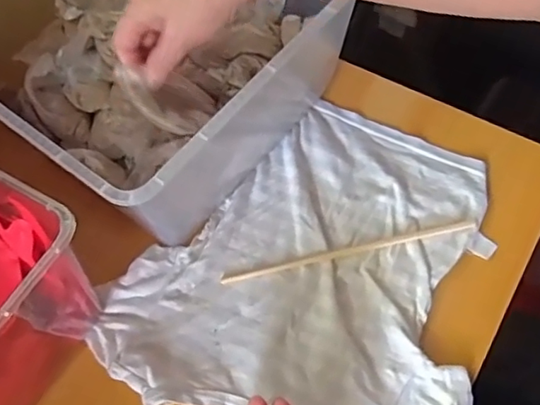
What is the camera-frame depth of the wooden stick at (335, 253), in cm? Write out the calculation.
Opposite edges: (220, 281), (475, 224)
True size parallel to the image plane ≈ 22.7 cm
Size in the image = √((475 - 220)² + (281 - 224)²) = 261 px
Focal length ≈ 550 px
Depth = focal length · true size / size in the image = 550 · 22.7 / 261 = 47.8 cm
